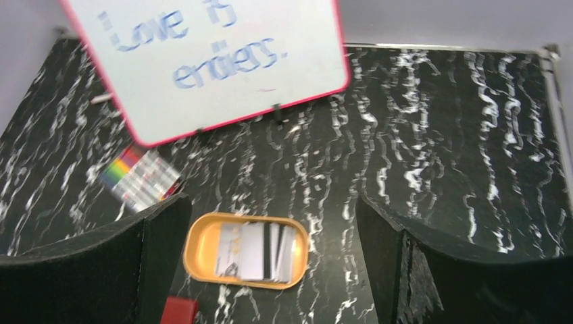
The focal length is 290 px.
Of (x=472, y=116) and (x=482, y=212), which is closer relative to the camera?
(x=482, y=212)

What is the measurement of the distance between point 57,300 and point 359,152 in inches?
19.82

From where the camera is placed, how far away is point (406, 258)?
0.09 meters

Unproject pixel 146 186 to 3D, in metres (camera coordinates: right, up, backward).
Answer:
(-0.258, -0.040, -0.537)

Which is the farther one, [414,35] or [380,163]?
[414,35]

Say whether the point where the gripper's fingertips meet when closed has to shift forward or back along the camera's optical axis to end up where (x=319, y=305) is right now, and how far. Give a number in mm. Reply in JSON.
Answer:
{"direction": "forward", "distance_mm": 292}

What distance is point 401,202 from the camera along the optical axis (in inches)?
19.19

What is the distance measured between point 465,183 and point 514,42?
1.063 feet

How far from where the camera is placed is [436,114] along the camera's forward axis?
54.2 cm

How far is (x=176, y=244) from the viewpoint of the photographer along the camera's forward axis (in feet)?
0.42

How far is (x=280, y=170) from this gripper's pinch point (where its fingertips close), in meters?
0.38

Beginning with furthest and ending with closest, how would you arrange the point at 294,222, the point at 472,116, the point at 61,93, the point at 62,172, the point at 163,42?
1. the point at 61,93
2. the point at 62,172
3. the point at 472,116
4. the point at 163,42
5. the point at 294,222

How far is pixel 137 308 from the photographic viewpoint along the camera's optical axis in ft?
0.31

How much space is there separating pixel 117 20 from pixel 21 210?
1.354 feet

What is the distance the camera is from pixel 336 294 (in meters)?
0.45

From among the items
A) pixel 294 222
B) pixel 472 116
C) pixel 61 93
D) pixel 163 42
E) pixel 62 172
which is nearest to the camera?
pixel 294 222

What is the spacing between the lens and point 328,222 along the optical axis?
48.8cm

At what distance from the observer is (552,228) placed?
17.54 inches

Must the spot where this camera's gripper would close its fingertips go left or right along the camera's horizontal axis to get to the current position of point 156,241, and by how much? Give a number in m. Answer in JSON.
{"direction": "left", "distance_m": 0.041}

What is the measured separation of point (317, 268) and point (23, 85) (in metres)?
0.79

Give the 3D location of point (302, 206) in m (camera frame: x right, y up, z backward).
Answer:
(0.026, -0.071, -0.503)

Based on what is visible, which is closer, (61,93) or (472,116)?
(472,116)

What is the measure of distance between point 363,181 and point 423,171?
104 mm

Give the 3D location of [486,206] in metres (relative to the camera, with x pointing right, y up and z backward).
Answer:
(0.323, -0.068, -0.469)

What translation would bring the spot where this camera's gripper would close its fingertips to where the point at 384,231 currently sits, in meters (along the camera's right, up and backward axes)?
(0.043, -0.007, 0.042)

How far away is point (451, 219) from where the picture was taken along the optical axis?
1.535ft

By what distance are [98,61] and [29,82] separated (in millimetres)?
362
